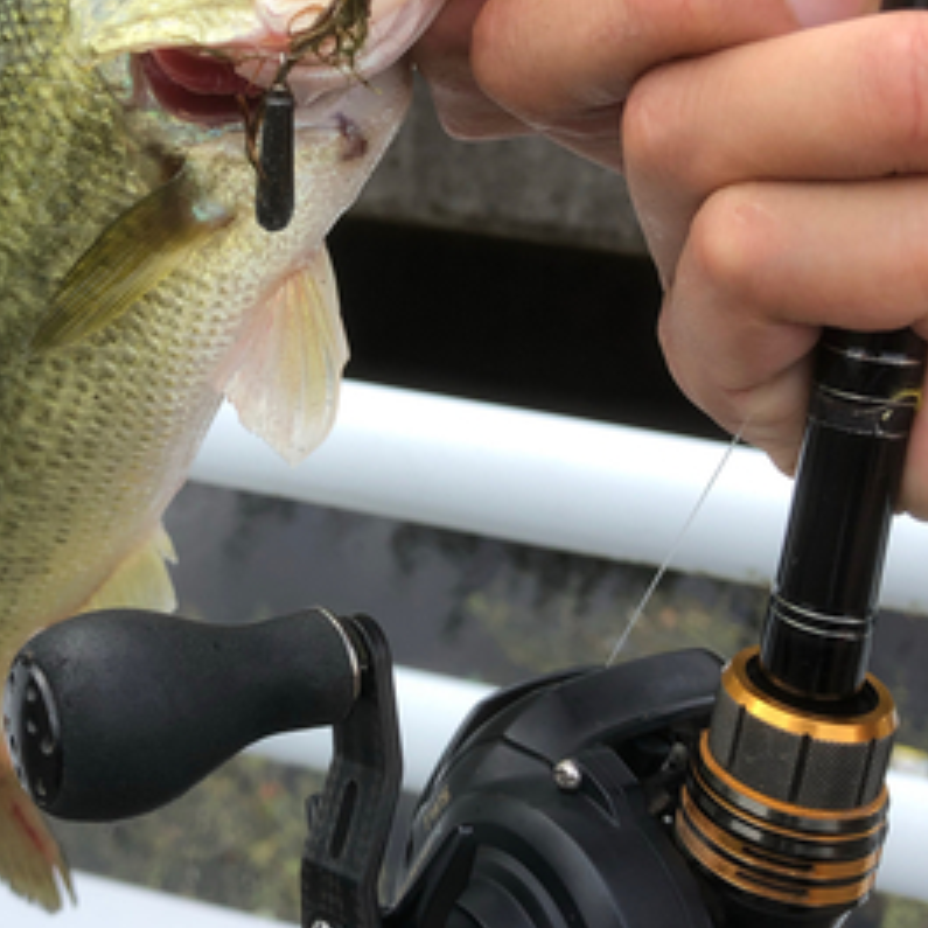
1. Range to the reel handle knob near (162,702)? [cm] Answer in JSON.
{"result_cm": 16.1}
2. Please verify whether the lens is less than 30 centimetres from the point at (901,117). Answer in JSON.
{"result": true}
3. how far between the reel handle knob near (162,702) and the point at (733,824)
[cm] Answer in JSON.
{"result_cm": 5.1}
